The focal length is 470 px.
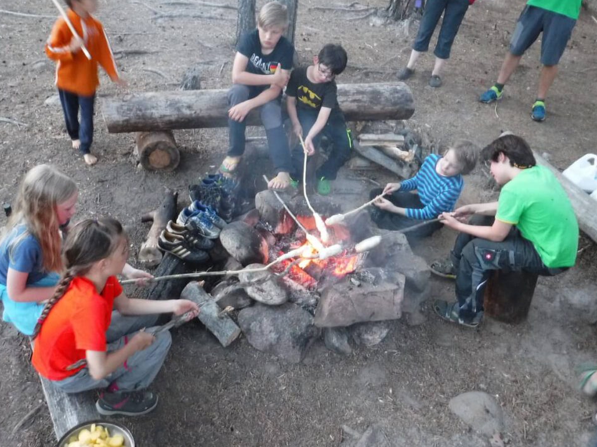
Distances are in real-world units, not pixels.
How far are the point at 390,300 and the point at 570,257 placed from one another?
4.55 ft

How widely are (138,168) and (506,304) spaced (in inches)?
158

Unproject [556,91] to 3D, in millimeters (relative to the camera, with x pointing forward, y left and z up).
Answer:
(7838, -4285, 2206)

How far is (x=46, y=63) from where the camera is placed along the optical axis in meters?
6.93

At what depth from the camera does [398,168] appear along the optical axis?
18.2 ft

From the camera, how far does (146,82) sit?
6.72 meters

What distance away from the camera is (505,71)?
7068 mm

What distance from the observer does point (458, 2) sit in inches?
270

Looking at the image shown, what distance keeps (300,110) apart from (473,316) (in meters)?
2.64

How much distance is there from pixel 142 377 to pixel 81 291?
90 cm

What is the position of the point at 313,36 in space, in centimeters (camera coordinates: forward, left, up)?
(866, -28, 345)

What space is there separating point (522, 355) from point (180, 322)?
8.95 ft

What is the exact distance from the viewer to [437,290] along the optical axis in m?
4.37

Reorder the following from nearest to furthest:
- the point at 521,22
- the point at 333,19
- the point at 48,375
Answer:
the point at 48,375 → the point at 521,22 → the point at 333,19

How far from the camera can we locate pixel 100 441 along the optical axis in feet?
7.78

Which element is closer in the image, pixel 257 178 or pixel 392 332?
pixel 392 332

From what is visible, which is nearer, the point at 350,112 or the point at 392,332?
the point at 392,332

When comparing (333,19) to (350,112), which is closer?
(350,112)

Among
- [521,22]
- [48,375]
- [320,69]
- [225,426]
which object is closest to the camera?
[48,375]

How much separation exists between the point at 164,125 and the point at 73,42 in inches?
44.8

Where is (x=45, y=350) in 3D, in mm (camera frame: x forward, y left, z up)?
(2543, 1377, -693)

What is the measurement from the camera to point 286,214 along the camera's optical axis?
4.20 meters

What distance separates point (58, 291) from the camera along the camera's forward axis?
2.44m
